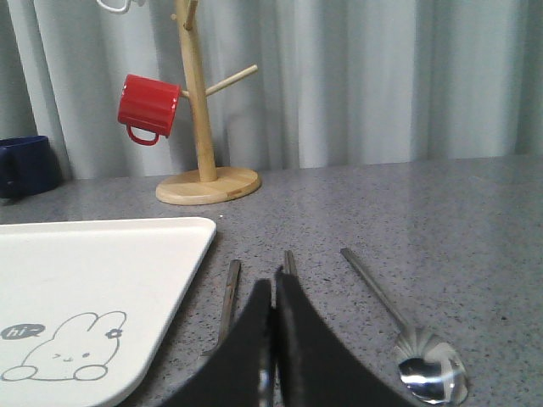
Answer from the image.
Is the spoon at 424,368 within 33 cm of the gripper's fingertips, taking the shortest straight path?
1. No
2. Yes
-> 2
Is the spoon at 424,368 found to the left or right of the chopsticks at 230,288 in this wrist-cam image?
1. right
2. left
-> 1
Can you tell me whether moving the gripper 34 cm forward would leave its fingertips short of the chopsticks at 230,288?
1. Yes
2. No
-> 2
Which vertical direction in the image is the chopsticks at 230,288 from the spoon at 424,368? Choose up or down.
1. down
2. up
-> 2
